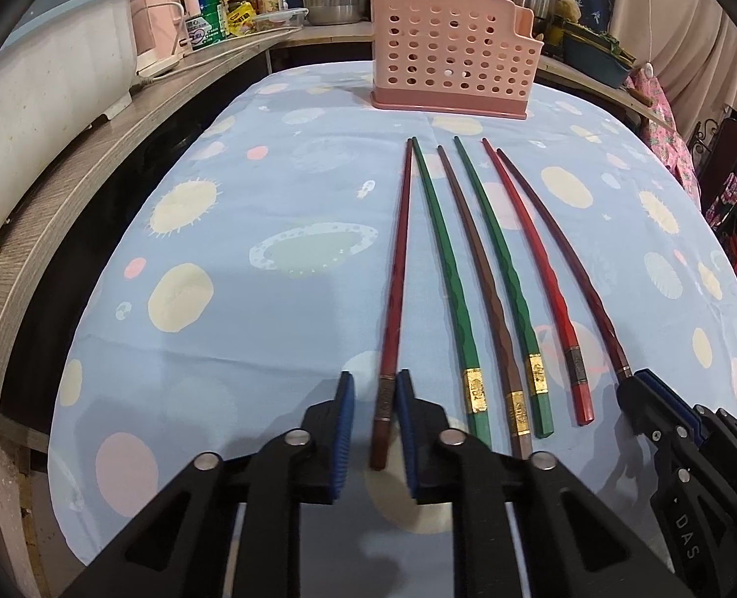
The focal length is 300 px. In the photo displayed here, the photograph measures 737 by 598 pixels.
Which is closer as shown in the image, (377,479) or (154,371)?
(377,479)

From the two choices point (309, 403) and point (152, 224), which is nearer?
point (309, 403)

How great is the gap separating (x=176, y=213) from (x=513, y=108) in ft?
1.183

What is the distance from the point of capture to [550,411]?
11.3 cm

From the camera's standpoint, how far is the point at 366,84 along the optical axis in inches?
12.77

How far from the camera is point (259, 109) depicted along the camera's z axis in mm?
290

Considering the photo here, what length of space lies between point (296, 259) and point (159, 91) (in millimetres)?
330

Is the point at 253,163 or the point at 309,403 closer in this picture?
the point at 309,403

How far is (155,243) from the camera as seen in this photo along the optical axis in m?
0.179

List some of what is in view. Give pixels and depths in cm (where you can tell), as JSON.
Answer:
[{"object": "blue planet-print cloth", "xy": [216, 336], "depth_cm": 14.1}, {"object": "pink perforated holder", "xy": [452, 50], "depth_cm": 21.7}, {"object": "white tub", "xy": [44, 80]}, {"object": "wooden counter", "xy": [78, 178]}]

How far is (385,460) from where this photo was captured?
0.109 m

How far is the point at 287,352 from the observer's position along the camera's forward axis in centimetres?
13.7

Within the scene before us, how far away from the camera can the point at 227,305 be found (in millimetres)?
151

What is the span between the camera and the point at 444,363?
13.2 centimetres

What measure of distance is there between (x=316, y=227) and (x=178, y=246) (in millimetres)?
99

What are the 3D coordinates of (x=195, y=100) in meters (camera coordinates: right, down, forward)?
(-0.214, -0.244, 0.268)

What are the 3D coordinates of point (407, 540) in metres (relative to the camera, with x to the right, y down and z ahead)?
(0.015, 0.096, 0.091)

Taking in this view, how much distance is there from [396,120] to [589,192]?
193 millimetres
